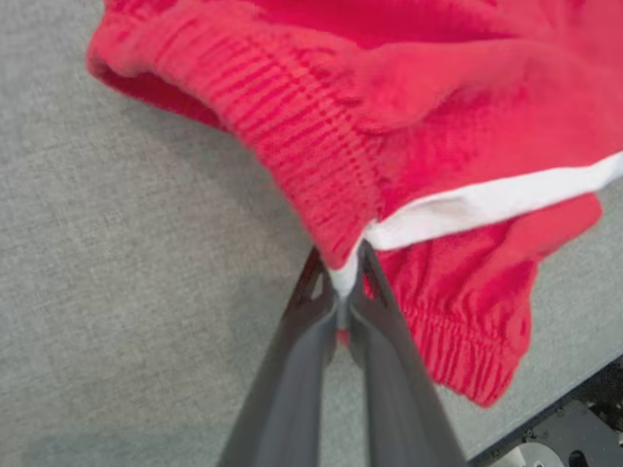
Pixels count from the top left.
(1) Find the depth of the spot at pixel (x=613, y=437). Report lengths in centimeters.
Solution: 46.0 cm
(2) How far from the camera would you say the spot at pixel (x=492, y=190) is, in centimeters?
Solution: 14.5 cm
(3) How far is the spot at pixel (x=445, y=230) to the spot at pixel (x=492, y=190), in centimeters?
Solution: 2.4 cm
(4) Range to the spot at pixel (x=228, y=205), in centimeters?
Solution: 14.9 cm
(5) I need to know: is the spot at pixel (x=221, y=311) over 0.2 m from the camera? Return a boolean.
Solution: False
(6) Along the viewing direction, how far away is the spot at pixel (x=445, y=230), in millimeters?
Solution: 145 mm
